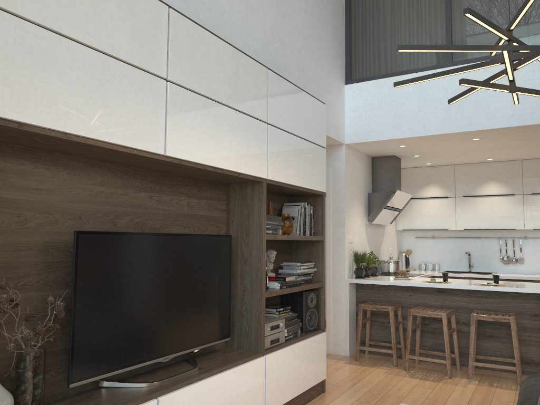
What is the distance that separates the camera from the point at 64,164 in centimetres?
224

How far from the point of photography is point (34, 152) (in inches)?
82.8

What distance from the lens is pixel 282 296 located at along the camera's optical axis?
394cm

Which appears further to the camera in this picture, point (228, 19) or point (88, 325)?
point (228, 19)

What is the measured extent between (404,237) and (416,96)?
9.61 feet

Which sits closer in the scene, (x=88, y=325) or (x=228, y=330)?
(x=88, y=325)

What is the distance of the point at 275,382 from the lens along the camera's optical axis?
321cm

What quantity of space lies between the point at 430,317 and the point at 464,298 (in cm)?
42

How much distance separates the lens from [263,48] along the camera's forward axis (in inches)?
154

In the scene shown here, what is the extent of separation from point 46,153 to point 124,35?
651mm

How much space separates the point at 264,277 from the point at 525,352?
3012mm

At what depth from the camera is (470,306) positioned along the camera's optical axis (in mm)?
4819

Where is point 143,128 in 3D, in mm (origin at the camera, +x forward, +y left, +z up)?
(2235, 604, 354)

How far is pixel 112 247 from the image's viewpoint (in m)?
2.30

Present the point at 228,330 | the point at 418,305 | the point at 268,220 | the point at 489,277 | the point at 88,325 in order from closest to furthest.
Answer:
the point at 88,325, the point at 228,330, the point at 268,220, the point at 418,305, the point at 489,277

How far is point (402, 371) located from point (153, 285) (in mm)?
3097

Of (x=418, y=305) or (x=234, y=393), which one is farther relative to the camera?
(x=418, y=305)

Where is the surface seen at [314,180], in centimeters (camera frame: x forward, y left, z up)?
(387, -37, 19)

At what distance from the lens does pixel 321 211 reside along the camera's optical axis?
13.3 feet

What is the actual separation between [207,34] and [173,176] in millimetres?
862

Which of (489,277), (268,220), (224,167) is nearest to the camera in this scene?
(224,167)

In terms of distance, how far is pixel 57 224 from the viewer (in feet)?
7.19

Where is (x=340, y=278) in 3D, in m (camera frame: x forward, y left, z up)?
(5.33, -0.80, -0.87)
